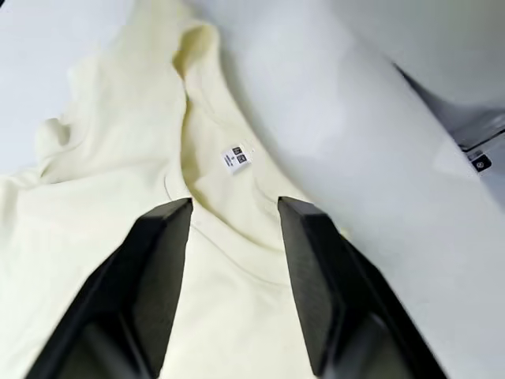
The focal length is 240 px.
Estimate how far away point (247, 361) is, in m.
0.14
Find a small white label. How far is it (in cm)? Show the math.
Pixel: (235, 159)
Opposite edges: (229, 148), (241, 169)
Span in pixels = √((241 - 229)² + (169 - 148)²) = 24 px
Physical span ≈ 1.7 cm
Depth = focal length · physical span / span in pixels = 240 · 1.7 / 24 = 17.0 cm
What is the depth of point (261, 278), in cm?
14.0
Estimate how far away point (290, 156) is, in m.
0.15
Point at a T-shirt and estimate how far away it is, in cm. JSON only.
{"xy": [140, 138], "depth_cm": 21.2}
